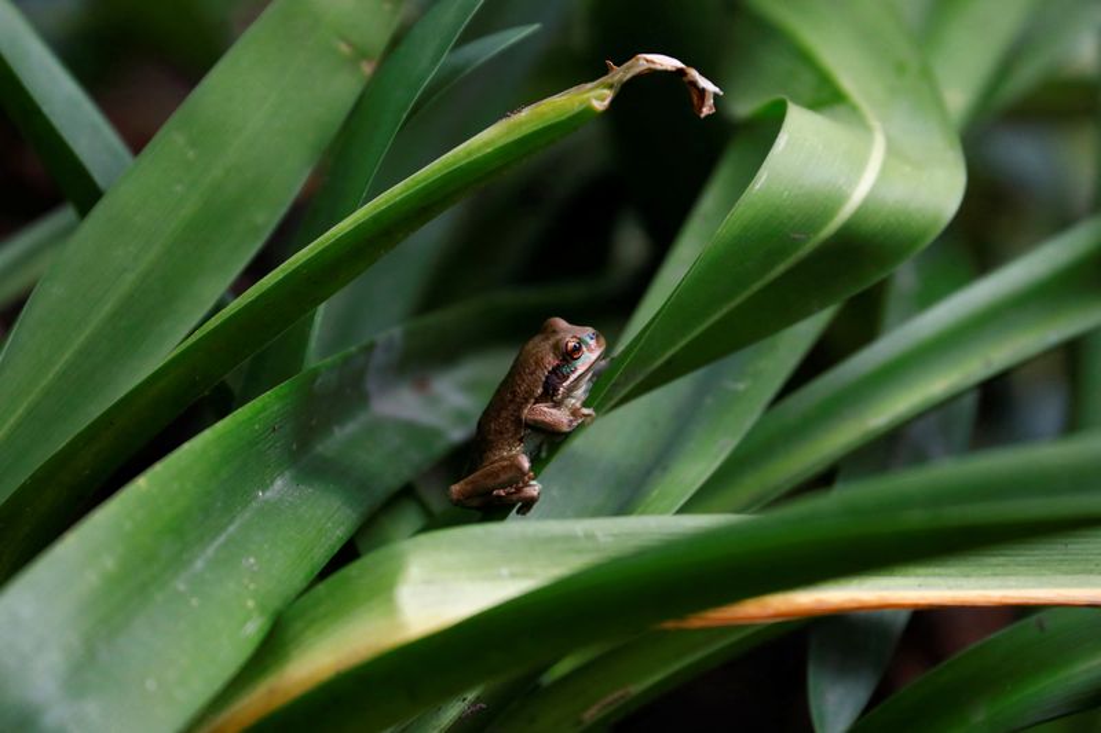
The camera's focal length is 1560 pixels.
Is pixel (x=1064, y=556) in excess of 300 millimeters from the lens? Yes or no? no
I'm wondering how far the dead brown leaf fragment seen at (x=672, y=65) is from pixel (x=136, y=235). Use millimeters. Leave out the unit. 97
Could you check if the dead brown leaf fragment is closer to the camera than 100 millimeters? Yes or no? no
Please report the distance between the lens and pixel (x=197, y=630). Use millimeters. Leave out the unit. 226
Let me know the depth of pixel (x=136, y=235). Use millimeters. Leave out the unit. 266
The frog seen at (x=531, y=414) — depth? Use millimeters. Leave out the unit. 298
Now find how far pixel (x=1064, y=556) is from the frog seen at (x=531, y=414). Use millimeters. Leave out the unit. 101
